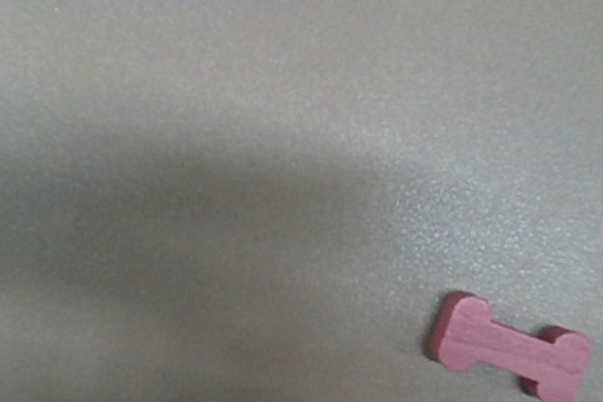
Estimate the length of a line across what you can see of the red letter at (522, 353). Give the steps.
Physical span ≈ 3.5 cm
Edges: (433, 321), (582, 376)
Apparent span = sqrt((582 - 433)^2 + (376 - 321)^2) = 159 px
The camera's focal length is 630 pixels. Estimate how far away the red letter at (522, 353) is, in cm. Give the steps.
Distance from the camera = focal length * physical span / apparent span = 630 * 3.5 / 159 = 13.9 cm
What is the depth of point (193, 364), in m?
0.14
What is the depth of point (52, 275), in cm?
14.1
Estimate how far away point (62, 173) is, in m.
0.14
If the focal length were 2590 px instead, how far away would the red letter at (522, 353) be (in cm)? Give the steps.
Distance from the camera = focal length * physical span / apparent span = 2590 * 3.5 / 159 = 57.0 cm
